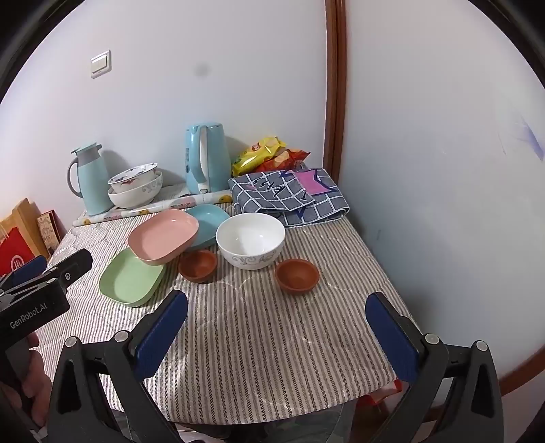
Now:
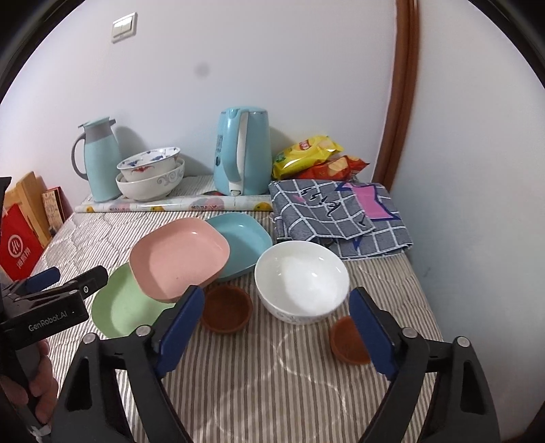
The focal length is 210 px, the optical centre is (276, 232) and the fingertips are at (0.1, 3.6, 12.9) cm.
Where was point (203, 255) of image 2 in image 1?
[179, 233]
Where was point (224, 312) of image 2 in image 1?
[197, 266]
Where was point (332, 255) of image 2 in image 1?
[277, 221]
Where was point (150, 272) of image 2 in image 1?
[143, 250]
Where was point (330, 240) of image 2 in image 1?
[276, 212]
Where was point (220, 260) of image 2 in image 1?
[191, 232]
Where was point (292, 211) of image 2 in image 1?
[244, 195]
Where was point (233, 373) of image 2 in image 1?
[206, 309]
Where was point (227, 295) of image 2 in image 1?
[199, 257]
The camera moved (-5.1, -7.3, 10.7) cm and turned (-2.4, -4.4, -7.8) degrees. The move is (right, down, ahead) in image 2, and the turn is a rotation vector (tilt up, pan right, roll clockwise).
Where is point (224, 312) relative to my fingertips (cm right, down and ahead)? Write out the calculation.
Match in image 1: (197, 266)
Lens distortion: small
With the camera's turn undone = (197, 266) rotated by (2.4, 4.4, 7.8) degrees = (212, 247)
Shift in y = 247 - 312 = -65 px
Pixels from centre = 247 - 232 = 15 px
Depth = (focal length * move down - pixels from centre * move ahead) / shift = (210 * (-7.3) - 15 * 10.7) / (-65) = (-1533 - 160.5) / (-65) = -1693.5 / (-65) = 26.1 cm
Right of the camera: about -6.9 cm
Down from the camera: about 10.7 cm
Offset = (right, down, depth) - fingertips = (-6.9, 10.7, 26.1) - (0.1, 3.6, 12.9) = (-7.0, 7.1, 13.2) cm
Between the fingers? no
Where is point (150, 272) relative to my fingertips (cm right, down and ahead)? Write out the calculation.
Match in image 1: (143, 250)
Lens distortion: too large to triangulate
Depth by eye: about 27.0 cm
Right of the camera: about -18.9 cm
Down from the camera: about 6.0 cm
Offset = (right, down, depth) - fingertips = (-18.9, 6.0, 27.0) - (0.1, 3.6, 12.9) = (-19.0, 2.4, 14.1) cm
Between the fingers? no
